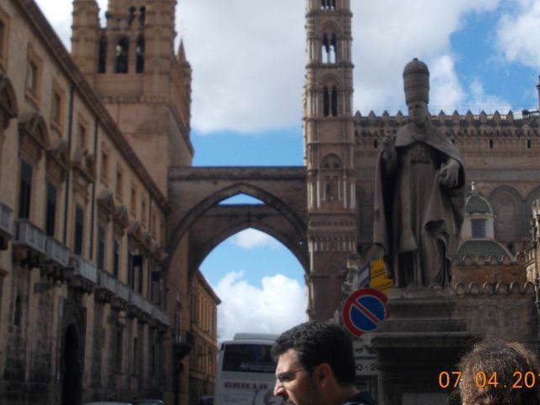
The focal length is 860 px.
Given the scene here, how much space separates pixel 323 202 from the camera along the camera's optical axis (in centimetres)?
4757

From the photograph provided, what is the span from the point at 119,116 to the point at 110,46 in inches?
181

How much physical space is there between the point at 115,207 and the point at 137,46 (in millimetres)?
18774

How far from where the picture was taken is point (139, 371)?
131ft

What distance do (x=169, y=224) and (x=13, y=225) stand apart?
27757 mm

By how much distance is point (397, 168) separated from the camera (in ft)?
29.5

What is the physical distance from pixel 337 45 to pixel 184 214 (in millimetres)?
13344

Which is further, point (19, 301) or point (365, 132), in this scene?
point (365, 132)

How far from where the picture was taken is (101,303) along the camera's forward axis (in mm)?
32199

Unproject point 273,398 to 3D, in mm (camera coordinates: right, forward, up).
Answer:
(94, 21714, -4906)

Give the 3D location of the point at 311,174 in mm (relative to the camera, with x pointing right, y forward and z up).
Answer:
(2331, 48242, 1579)

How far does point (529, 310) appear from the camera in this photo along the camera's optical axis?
44.7 m

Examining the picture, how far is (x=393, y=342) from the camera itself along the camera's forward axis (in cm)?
813

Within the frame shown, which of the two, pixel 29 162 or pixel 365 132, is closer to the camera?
pixel 29 162

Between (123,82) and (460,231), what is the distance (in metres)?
42.7

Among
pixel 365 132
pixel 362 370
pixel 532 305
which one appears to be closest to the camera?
pixel 362 370

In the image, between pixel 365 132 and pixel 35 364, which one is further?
pixel 365 132

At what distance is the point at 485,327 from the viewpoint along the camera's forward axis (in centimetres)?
4335

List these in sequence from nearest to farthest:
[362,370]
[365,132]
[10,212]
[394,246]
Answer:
[394,246] → [362,370] → [10,212] → [365,132]

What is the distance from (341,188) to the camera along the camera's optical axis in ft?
157

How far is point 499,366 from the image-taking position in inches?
103

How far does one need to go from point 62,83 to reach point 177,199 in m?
22.7

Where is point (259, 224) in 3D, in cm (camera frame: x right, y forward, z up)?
(-67, 5460, -136)
